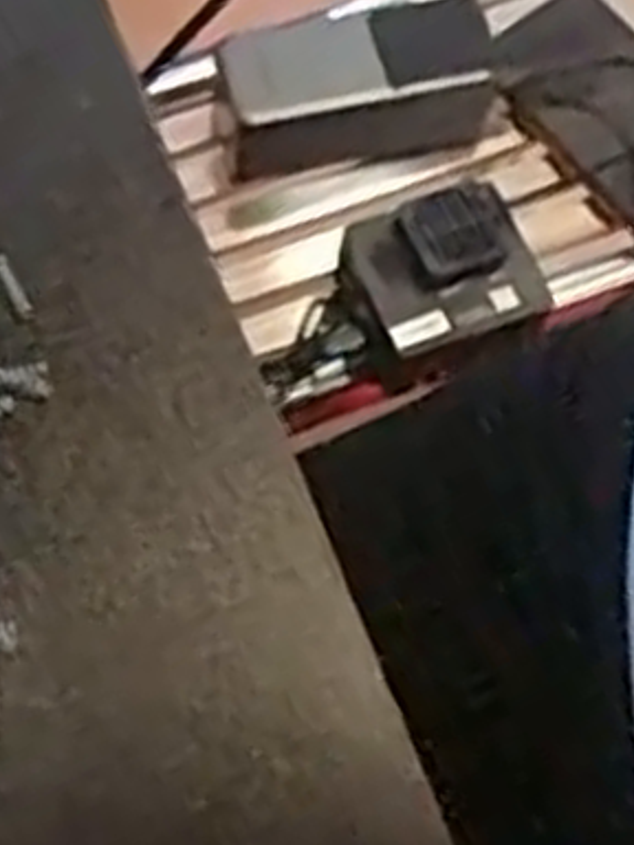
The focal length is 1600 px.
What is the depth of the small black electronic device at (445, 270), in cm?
71.9
